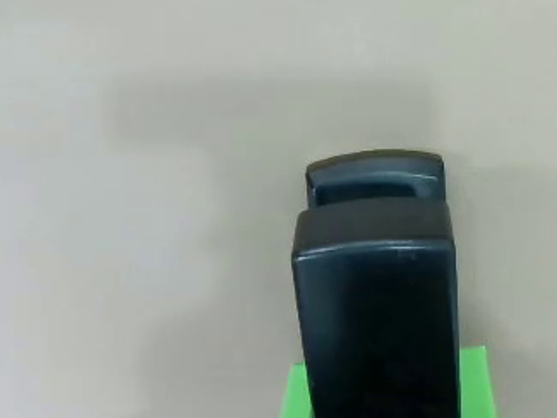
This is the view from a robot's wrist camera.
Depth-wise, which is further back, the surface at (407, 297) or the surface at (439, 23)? Probably the surface at (439, 23).
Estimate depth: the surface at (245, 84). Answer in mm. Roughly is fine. 149 mm or so.
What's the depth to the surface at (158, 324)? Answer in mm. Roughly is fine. 162 mm from the camera.
